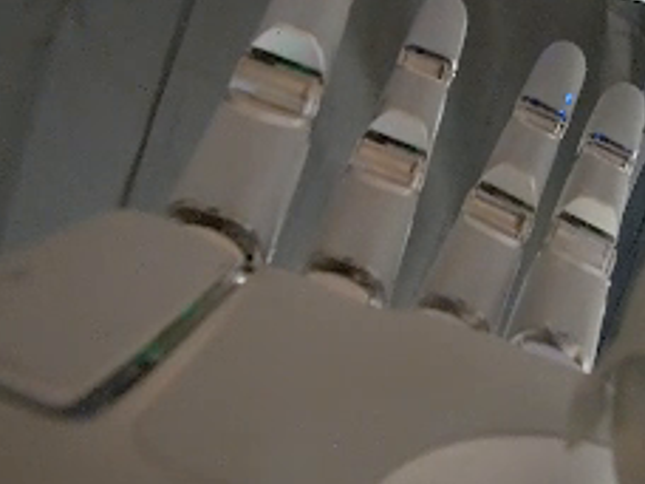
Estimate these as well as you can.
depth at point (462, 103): 77.4 cm
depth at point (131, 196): 62.3 cm
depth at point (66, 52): 55.2 cm
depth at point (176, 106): 60.9 cm
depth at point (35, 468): 5.8 cm
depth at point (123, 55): 57.1 cm
